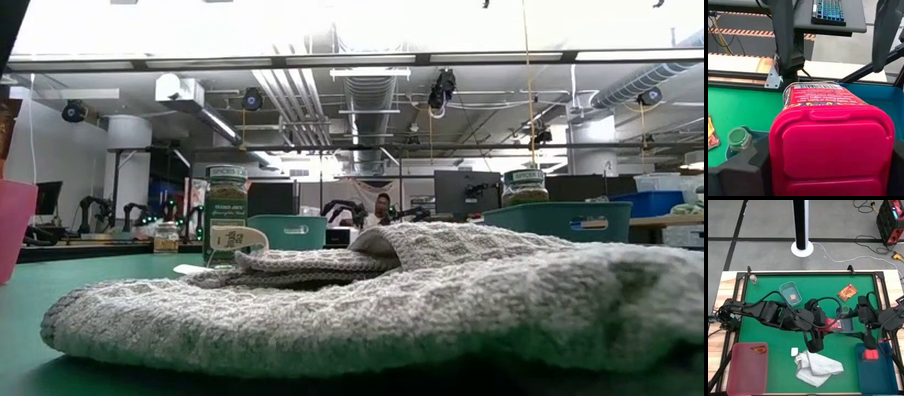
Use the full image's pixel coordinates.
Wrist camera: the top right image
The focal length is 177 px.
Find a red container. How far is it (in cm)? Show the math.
Position in the image: (830, 142)
Opposite edges: (769, 138), (894, 138)
Apparent size = 894 - 769 = 125 px
Real size ≈ 4.6 cm
Distance = focal length · real size / apparent size = 177 · 4.6 / 125 = 6.5 cm
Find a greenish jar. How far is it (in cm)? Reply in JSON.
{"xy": [739, 139], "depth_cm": 38.6}
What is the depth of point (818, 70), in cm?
68.5
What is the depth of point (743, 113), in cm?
56.1
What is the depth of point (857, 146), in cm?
6.3
